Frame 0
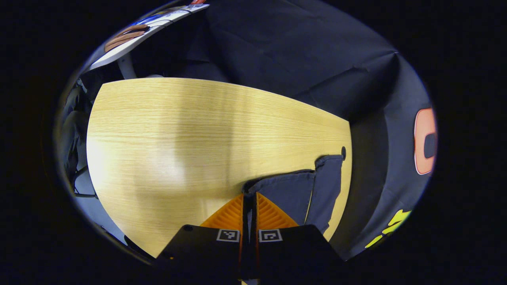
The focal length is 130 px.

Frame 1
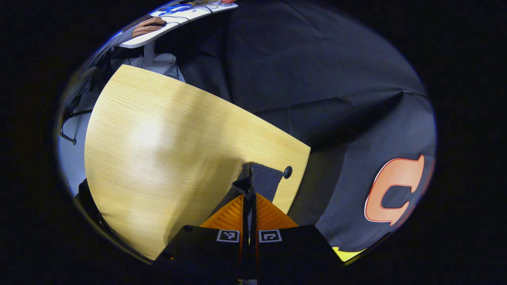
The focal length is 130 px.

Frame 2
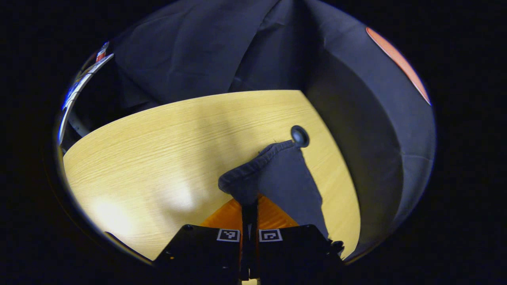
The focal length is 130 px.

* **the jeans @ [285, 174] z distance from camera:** 21 centimeters
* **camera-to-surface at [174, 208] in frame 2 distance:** 13 centimeters
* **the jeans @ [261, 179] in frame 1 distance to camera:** 36 centimeters
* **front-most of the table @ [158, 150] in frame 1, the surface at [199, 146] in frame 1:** the table @ [158, 150] in frame 1
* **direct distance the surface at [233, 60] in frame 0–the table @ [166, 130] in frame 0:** 61 centimeters
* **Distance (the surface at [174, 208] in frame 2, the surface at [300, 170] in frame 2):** 23 centimeters
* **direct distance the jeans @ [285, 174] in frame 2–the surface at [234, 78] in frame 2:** 44 centimeters
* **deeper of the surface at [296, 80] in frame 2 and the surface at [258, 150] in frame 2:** the surface at [296, 80] in frame 2
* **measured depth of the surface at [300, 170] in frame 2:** 23 centimeters
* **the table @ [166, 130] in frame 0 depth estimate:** 11 centimeters
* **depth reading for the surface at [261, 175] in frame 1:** 36 centimeters
